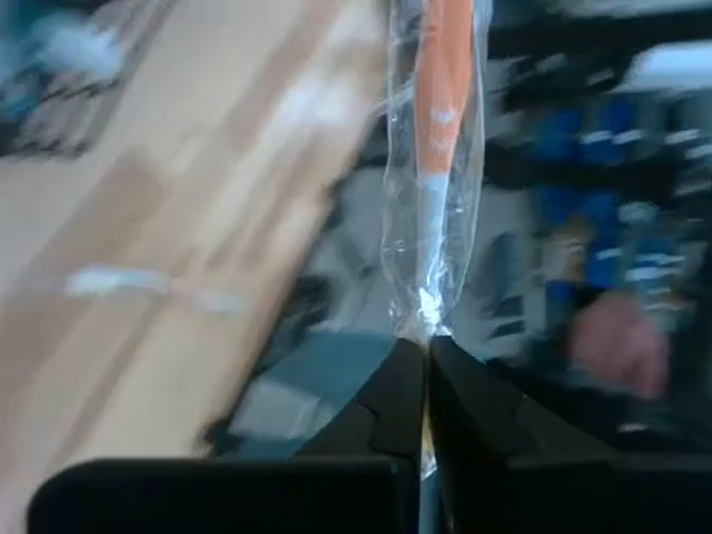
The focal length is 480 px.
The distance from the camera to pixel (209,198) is 0.423 metres.
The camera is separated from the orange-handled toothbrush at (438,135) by 0.099 metres.
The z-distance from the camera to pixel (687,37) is 0.551 metres.
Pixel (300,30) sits 0.501 metres from the camera.
